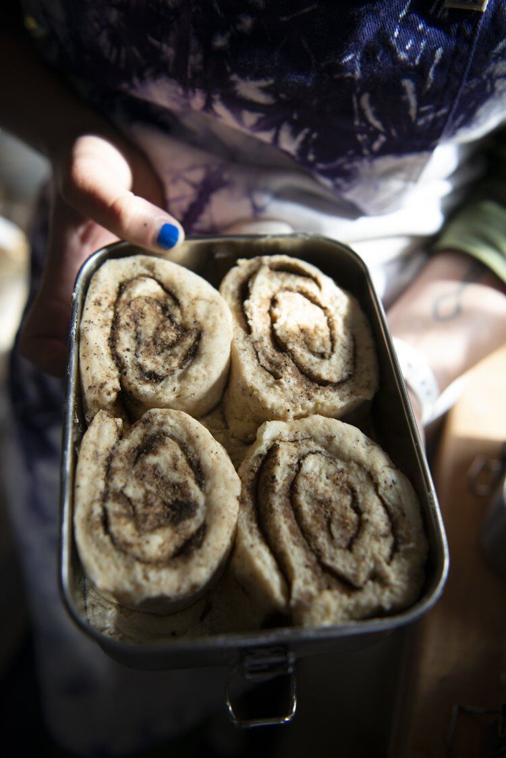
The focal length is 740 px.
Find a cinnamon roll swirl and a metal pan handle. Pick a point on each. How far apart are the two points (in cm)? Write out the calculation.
Cinnamon roll swirl: at (325, 525), depth ~ 24.4 cm
Metal pan handle: at (261, 673), depth ~ 22.4 cm
Gap across the image ~ 4.6 cm
Depth gap = 24.4 - 22.4 = 2.0 cm
Straight-line distance = sqrt(gap across the image**2 + depth gap**2) = sqrt(4.6**2 + 2.0**2) = 5.0 cm
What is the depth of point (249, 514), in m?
0.245
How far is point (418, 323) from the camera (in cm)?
35.5
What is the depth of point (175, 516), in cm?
24.0
